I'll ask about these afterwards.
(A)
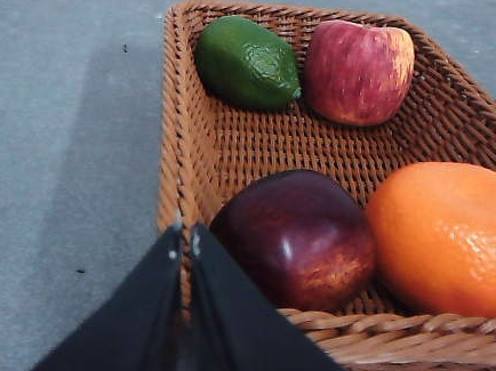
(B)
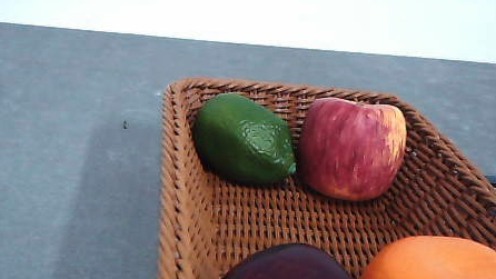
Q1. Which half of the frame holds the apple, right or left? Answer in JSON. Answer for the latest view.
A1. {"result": "right"}

